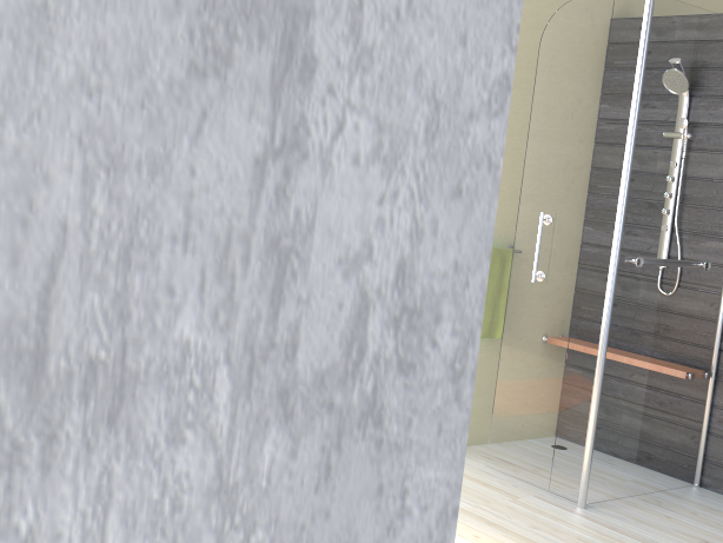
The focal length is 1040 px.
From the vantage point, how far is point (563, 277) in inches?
171

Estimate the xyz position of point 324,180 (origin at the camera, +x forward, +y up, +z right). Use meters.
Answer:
(0.25, 0.02, -0.01)

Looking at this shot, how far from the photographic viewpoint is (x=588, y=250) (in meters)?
4.26

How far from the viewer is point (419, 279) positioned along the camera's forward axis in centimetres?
28

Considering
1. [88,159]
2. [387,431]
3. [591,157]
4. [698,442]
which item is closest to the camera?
[88,159]

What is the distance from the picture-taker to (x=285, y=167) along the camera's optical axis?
0.24 meters

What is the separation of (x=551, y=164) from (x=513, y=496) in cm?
139

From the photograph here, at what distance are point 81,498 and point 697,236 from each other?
4529 millimetres

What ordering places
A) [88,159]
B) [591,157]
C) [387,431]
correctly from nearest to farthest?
[88,159] < [387,431] < [591,157]

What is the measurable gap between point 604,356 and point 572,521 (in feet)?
2.15

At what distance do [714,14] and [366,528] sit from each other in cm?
446

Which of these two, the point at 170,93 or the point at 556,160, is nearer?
the point at 170,93

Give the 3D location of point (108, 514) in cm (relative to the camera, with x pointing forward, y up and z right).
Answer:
(23, -5, -6)

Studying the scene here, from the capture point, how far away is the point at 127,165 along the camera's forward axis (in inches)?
8.6

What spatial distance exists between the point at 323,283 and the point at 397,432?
0.16 ft

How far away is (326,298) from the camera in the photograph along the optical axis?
257 mm

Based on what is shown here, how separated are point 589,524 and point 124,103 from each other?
4.09m

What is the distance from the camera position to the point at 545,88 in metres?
4.45

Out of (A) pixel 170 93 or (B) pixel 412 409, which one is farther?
(B) pixel 412 409

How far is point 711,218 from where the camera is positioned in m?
4.54

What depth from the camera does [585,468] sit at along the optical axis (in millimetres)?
4244

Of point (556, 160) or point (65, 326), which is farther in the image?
point (556, 160)

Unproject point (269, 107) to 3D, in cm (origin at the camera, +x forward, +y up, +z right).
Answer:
(24, 4, -2)
